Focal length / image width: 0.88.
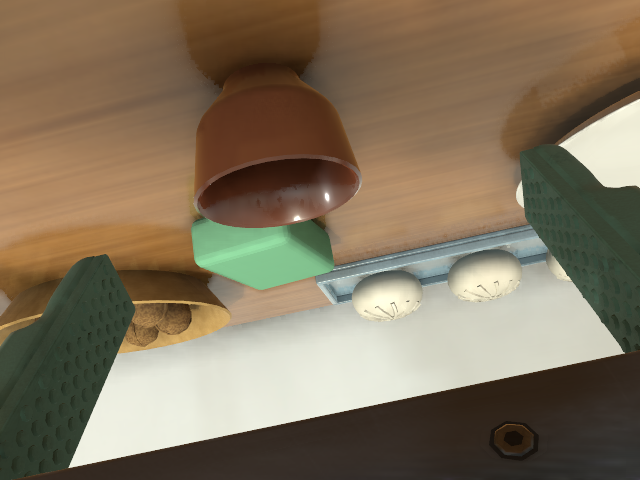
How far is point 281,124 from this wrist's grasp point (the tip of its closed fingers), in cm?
5.9

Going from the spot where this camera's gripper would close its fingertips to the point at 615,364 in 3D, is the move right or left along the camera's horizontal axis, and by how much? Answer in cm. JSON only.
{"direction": "right", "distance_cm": 3.4}

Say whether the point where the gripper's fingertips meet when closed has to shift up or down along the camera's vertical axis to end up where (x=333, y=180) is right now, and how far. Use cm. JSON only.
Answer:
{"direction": "up", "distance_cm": 2.4}

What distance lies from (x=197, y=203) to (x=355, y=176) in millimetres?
61

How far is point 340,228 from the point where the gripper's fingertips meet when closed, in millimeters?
270

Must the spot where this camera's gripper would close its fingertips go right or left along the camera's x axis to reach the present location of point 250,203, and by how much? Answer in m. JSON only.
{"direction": "left", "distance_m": 0.029}

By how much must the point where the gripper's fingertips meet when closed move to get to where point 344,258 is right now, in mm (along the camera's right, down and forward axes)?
(23, 18, 347)

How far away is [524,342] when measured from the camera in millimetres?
653

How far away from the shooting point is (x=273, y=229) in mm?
333

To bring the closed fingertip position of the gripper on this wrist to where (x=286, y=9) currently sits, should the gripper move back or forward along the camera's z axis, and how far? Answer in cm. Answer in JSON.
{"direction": "forward", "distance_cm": 4.4}

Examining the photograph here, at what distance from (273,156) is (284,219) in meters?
0.063

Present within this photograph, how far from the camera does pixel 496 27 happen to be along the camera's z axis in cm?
22.6

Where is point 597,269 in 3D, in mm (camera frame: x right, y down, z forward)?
(53, 6, 108)

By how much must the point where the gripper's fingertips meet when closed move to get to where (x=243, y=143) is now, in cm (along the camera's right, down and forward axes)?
(-2.5, -3.2, 4.1)

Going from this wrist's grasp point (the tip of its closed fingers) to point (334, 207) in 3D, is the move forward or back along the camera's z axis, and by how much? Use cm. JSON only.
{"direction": "forward", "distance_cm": 9.0}

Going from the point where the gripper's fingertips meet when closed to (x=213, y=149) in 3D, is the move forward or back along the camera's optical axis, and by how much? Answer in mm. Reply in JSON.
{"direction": "forward", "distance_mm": 48}

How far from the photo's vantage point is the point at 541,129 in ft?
1.056

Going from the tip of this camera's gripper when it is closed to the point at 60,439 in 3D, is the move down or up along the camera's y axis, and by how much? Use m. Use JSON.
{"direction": "down", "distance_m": 0.042}

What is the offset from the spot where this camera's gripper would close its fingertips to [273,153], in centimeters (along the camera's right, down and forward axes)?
(-1.4, -2.8, 3.8)
